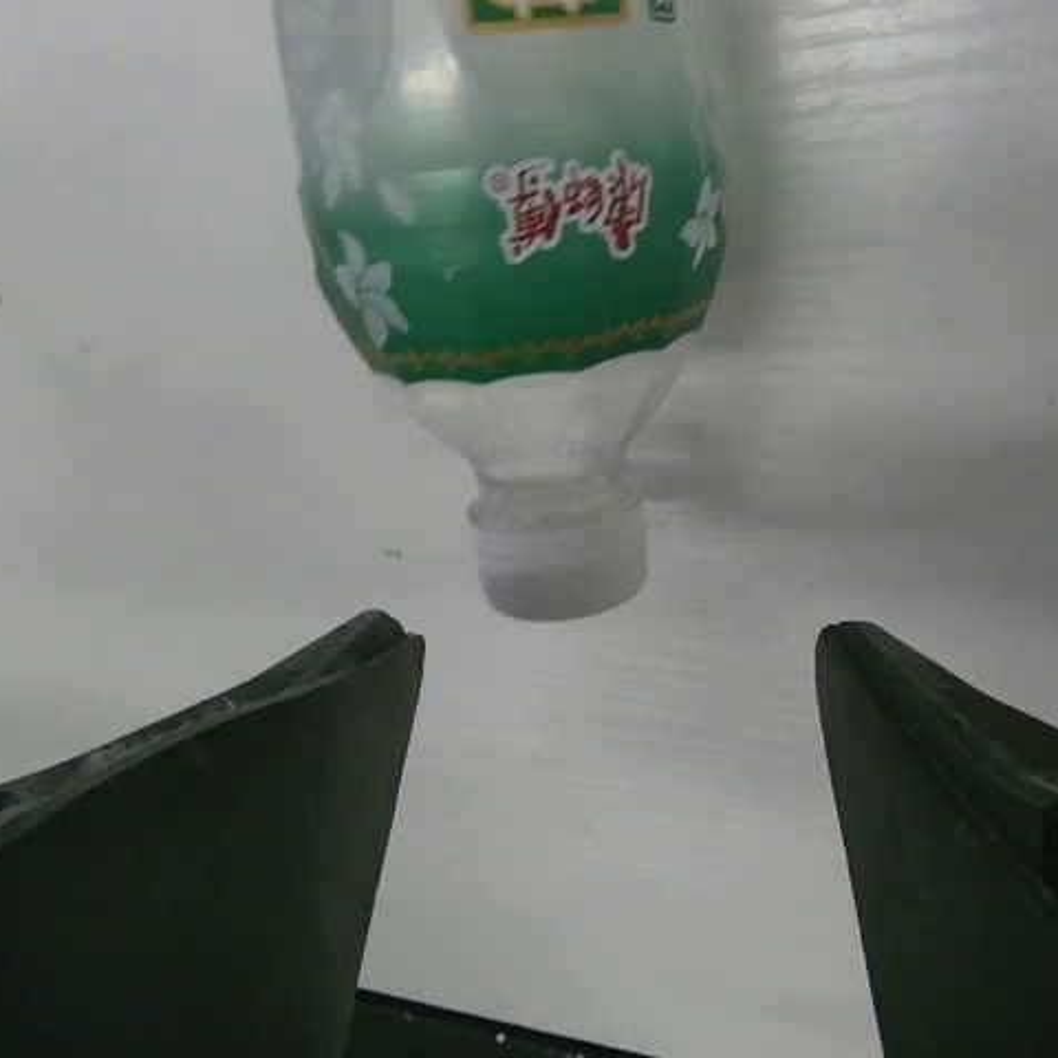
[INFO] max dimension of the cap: 2.6 centimetres
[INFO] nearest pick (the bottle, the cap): the bottle
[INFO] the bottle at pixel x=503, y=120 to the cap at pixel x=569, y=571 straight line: 6.4 centimetres
